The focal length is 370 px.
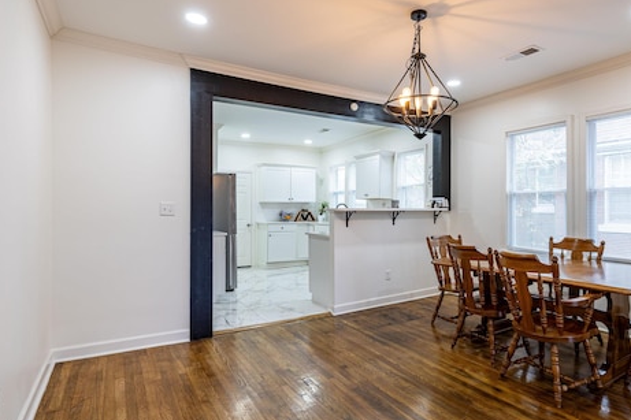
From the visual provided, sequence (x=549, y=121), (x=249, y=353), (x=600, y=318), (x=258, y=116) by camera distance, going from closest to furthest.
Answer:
(x=600, y=318) → (x=249, y=353) → (x=549, y=121) → (x=258, y=116)

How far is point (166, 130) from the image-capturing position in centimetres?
376

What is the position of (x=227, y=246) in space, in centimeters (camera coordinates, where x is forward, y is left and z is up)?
(593, 130, -58)

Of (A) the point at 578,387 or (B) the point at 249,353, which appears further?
(B) the point at 249,353

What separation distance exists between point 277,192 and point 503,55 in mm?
5895

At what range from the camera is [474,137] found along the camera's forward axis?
16.6ft

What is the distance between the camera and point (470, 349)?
320cm

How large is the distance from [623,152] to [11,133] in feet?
16.1

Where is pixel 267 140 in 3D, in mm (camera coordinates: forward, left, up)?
(8324, 982, 1503)

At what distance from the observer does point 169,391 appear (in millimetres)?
2691

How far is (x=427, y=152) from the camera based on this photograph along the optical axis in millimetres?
5985

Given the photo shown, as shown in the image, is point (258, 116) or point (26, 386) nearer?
point (26, 386)

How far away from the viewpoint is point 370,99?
16.2ft

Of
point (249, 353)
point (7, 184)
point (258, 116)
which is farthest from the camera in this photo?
point (258, 116)

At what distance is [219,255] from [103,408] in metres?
3.00

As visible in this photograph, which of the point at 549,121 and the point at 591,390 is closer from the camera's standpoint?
the point at 591,390

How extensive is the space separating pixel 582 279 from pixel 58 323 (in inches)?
162

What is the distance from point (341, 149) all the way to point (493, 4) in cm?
593

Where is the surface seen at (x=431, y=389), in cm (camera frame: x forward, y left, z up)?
(252, -83, -126)

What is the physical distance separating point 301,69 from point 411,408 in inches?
133

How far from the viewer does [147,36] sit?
3.48 meters

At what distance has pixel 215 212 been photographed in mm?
6184

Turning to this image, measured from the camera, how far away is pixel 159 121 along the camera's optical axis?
3.75m
